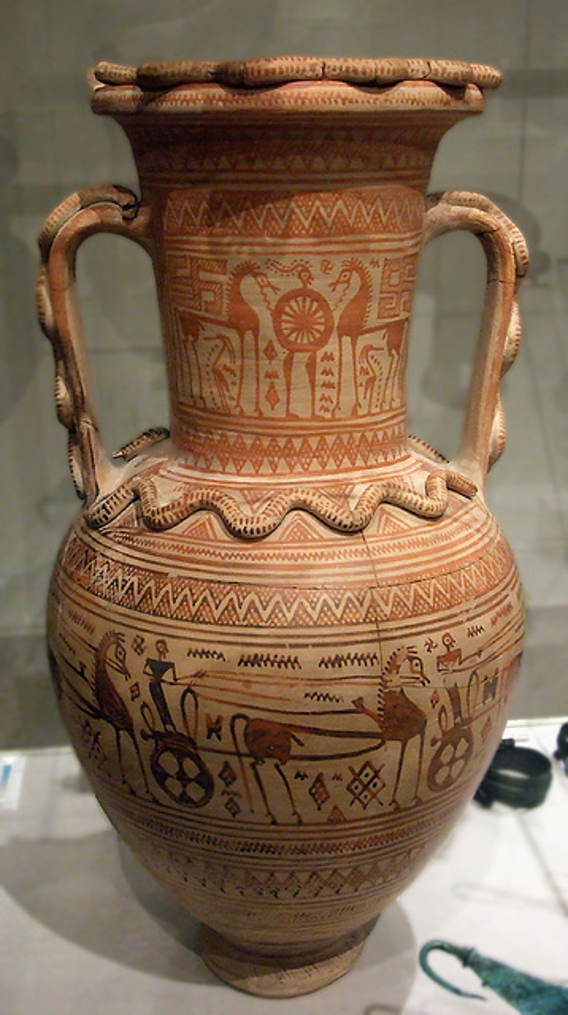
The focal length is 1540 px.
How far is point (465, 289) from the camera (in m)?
1.541
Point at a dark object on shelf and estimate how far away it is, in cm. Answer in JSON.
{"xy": [516, 777], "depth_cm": 139.2}
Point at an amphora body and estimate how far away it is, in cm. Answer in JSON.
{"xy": [281, 508], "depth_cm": 97.0}
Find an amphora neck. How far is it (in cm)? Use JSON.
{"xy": [287, 287], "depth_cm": 96.4}
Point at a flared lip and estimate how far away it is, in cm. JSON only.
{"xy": [292, 86], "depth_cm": 90.6}
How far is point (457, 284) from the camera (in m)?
1.537
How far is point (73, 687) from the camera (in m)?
1.026
